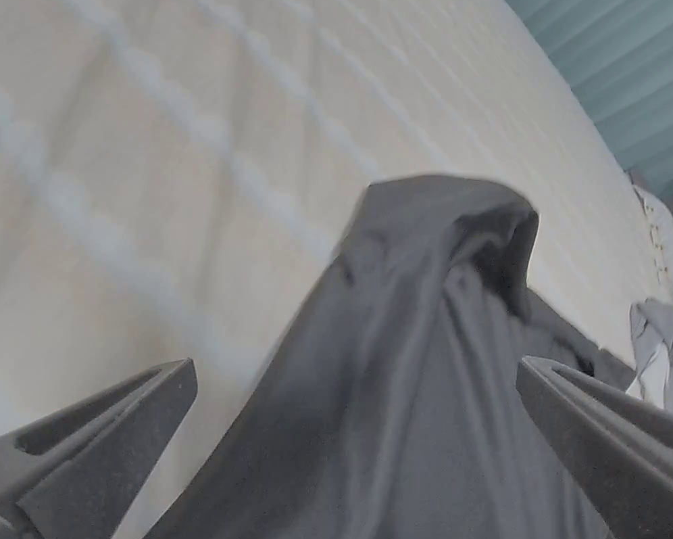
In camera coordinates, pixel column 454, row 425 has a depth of 22.0cm.
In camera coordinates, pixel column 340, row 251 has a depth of 19.9cm.
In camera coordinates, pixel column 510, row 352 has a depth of 27.5cm.
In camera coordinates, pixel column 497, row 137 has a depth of 38.5cm.
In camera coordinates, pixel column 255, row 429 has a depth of 14.7cm.
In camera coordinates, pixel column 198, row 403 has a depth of 14.5cm.
